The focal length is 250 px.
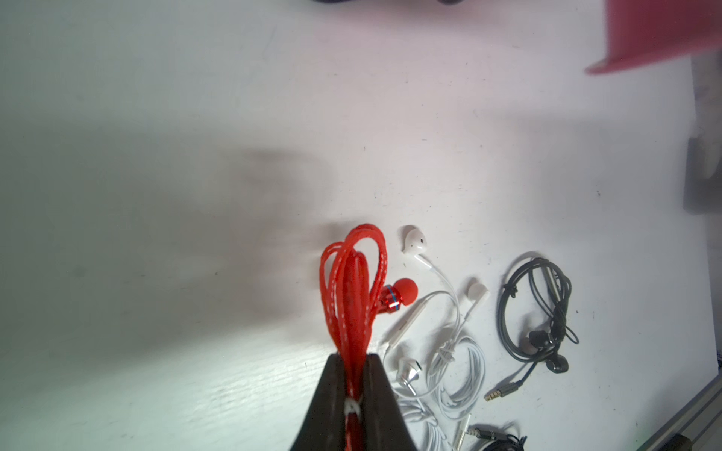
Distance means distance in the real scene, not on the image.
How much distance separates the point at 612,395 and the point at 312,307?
348 millimetres

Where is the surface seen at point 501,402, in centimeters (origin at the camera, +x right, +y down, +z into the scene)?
(11.9, 13.9, 20.8)

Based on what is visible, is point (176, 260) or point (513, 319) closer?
point (176, 260)

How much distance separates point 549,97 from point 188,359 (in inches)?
13.41

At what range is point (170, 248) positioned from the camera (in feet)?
0.407

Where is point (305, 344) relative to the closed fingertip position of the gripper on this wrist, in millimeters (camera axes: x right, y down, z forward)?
(-30, 16, 53)

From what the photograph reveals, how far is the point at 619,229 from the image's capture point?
11.18 inches

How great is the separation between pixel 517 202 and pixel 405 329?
0.147 metres

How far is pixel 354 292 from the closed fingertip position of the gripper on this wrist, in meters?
0.026

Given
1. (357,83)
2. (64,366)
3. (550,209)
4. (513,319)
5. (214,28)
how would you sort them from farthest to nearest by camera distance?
(550,209), (513,319), (357,83), (214,28), (64,366)

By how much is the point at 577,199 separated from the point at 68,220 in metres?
0.378

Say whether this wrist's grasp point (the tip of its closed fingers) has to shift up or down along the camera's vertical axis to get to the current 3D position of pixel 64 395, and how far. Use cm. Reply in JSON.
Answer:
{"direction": "down", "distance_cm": 1.9}

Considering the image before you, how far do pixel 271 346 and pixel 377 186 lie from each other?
110mm

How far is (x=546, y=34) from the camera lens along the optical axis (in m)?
0.242

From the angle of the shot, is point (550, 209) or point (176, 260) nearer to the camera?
point (176, 260)

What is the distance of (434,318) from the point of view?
0.184 m

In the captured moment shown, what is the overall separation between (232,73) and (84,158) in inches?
3.02

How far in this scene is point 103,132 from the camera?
11.5cm

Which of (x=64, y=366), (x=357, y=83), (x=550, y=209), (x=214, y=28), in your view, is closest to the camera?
(x=64, y=366)

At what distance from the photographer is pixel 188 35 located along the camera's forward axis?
0.129 metres

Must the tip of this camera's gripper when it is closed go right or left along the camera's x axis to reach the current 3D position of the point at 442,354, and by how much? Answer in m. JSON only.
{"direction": "right", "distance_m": 0.060}

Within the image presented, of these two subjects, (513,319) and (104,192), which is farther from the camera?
(513,319)

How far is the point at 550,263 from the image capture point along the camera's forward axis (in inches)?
8.82

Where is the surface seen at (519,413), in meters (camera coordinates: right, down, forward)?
(0.140, 0.153, 0.216)

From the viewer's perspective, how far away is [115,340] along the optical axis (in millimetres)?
115

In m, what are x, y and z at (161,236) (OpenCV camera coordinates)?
(-0.095, 0.006, 0.123)

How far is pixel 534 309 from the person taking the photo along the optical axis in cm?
22.6
